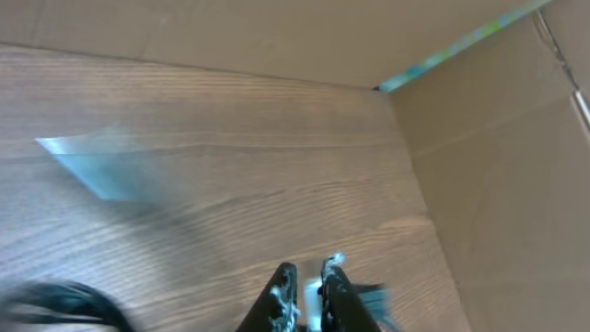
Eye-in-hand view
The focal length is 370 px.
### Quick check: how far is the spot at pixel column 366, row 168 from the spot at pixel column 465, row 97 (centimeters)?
about 32.8cm

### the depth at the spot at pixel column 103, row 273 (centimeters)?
about 50.1cm

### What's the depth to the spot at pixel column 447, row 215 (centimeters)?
about 101.6cm

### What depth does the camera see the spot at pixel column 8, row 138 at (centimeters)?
about 48.5cm

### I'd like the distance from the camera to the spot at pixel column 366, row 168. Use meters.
about 0.934m

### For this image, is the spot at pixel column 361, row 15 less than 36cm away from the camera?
no

